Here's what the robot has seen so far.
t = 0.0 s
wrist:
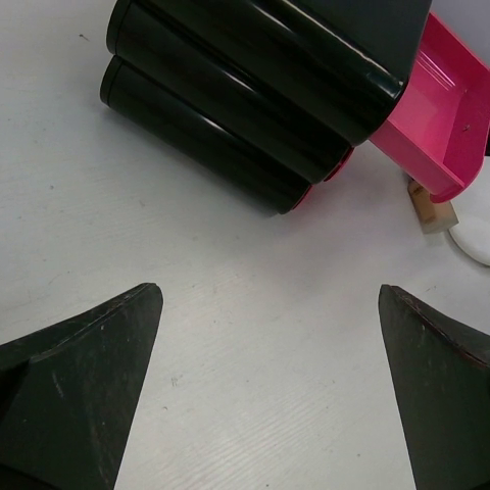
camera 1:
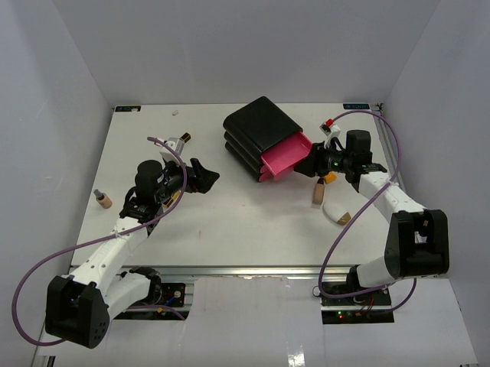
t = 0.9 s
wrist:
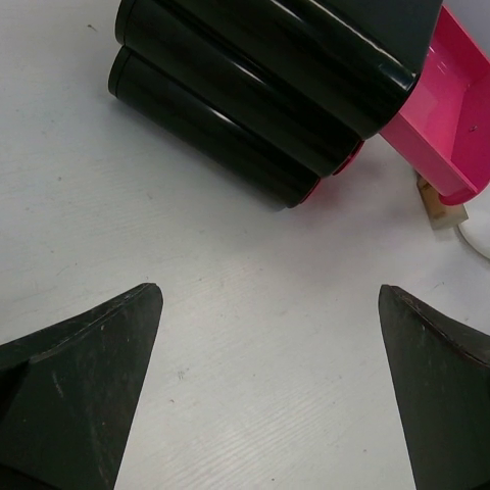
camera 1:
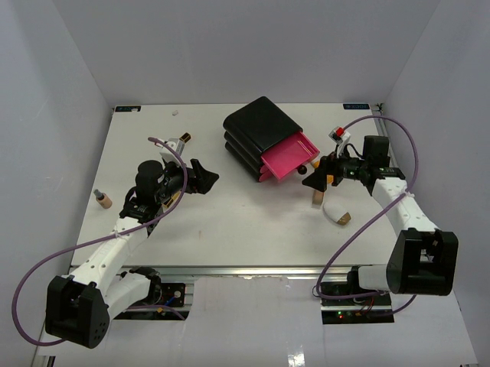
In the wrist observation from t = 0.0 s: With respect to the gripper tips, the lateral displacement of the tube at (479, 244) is 25.3 cm right.
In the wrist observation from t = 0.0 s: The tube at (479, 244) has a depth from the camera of 50.5 cm.
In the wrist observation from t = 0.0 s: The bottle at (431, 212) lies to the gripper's right.
